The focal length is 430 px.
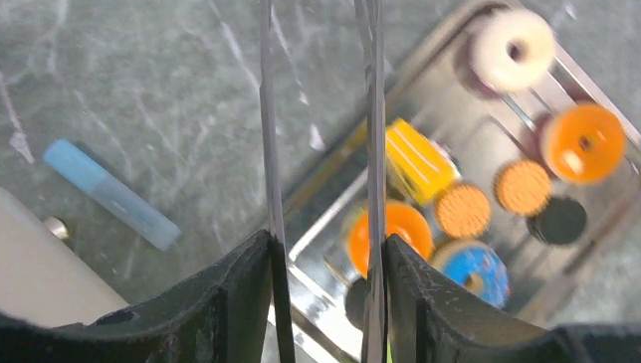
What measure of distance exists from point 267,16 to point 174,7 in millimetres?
76

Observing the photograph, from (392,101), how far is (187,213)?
0.199 meters

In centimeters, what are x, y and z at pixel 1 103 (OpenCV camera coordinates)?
(-25.5, -6.2, 35.7)

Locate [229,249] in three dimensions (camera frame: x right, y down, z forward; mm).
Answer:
(-77, 58, 371)

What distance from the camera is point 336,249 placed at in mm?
376

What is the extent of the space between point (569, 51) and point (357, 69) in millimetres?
199

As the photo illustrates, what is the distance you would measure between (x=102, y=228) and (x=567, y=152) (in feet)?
1.299

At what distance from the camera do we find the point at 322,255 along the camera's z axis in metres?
0.376

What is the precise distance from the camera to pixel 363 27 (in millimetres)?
369

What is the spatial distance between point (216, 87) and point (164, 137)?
6.0cm

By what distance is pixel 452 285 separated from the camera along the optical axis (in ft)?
0.304

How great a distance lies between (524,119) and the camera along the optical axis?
37.9 cm

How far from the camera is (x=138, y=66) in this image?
362mm

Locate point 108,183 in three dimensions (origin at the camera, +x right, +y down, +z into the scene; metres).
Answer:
(-0.168, 0.002, 0.352)

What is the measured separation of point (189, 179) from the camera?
368 mm

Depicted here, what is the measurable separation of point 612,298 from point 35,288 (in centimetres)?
46.3

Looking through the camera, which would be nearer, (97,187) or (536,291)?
(97,187)

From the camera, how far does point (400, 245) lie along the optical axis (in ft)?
0.405

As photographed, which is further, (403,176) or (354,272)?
(354,272)

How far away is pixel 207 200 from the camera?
0.369m
